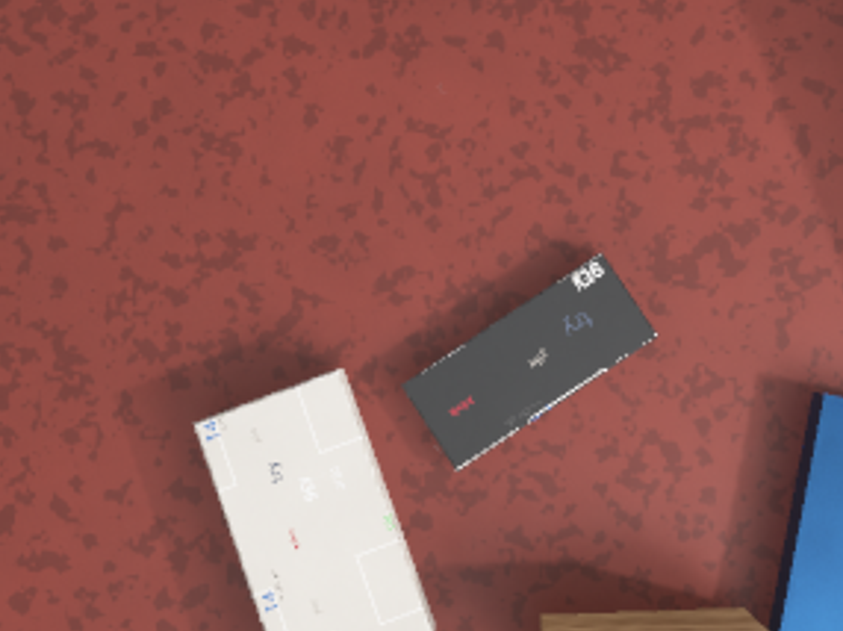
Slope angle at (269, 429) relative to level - 0°
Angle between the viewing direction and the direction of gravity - 3°
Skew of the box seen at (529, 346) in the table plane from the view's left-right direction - 33°
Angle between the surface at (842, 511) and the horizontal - 0°
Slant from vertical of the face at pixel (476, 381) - 90°
